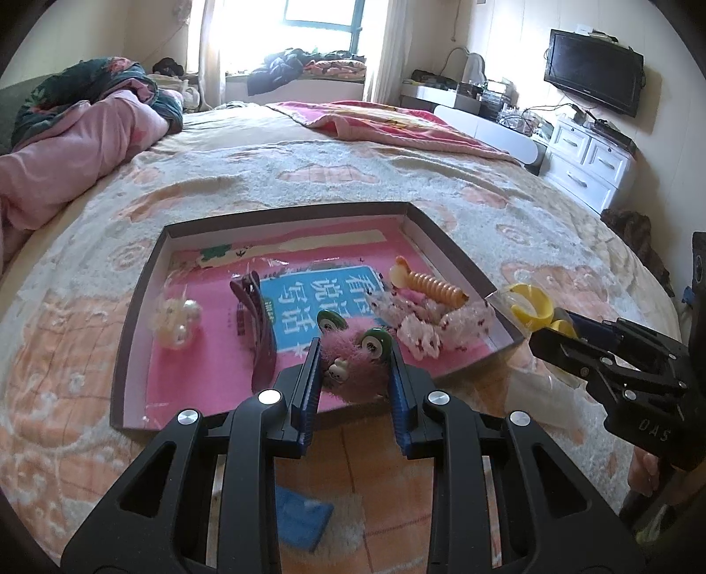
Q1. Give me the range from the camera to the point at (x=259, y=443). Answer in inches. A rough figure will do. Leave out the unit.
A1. 2

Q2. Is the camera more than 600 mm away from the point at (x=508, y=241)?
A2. No

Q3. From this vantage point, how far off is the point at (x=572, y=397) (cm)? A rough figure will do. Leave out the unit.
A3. 16

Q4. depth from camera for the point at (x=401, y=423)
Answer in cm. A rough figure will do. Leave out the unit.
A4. 8

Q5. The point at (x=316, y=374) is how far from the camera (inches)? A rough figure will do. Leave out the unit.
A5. 4

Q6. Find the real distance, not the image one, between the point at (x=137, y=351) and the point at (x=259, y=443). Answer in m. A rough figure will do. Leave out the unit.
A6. 0.17

